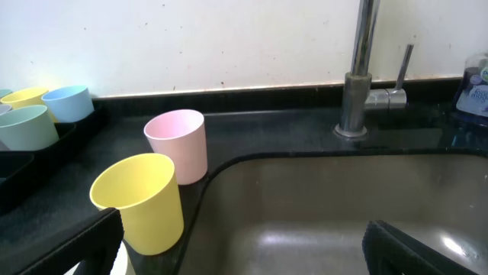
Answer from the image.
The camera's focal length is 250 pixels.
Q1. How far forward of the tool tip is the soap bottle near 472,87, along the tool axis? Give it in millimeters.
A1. About 303 mm along the axis.

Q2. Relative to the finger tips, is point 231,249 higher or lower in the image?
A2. Point 231,249 is lower in the image.

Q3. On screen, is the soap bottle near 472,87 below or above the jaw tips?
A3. In the image, the soap bottle near 472,87 is above the jaw tips.

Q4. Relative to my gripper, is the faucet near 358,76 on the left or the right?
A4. Should be right.

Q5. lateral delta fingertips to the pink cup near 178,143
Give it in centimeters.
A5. 8.7 cm to the left to line up with the pink cup near 178,143.

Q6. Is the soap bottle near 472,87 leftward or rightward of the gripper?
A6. Confirmed: right.

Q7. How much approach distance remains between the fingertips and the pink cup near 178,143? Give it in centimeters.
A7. The pink cup near 178,143 is 16.4 cm ahead.

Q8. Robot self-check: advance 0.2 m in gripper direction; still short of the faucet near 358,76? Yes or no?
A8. Yes.

